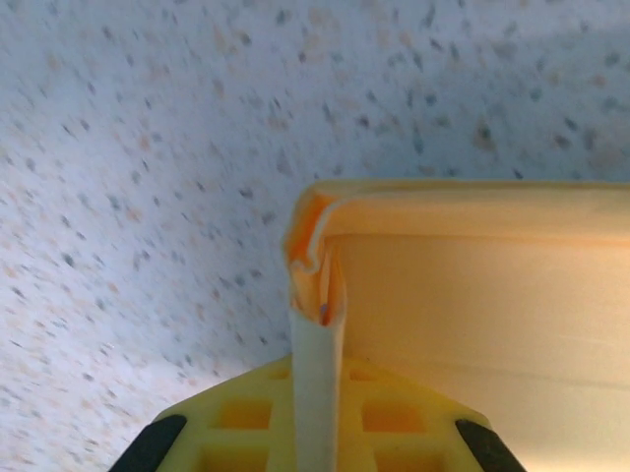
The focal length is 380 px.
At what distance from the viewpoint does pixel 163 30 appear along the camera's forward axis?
85 millimetres

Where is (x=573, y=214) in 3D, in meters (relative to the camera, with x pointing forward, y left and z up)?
(0.068, -0.046, 0.004)

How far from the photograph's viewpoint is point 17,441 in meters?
0.145

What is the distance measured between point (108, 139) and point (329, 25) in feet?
0.203

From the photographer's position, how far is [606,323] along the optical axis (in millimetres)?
74

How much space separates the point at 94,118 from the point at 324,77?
6.1cm

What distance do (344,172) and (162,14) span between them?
54mm

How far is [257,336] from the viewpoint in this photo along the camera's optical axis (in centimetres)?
9.9

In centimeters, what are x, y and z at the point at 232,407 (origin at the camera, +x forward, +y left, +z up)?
(7.0, 1.5, -3.1)

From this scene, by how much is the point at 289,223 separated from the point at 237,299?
26 mm

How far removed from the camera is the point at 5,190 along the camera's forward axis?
0.370 ft

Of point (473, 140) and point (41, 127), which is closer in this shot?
point (473, 140)

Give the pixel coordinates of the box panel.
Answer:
[472,285]

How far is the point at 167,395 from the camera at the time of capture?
4.50 inches

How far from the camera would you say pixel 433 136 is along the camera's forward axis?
0.074 m

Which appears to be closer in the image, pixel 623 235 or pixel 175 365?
pixel 623 235

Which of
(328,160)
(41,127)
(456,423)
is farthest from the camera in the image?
(41,127)

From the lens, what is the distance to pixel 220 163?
8.9cm
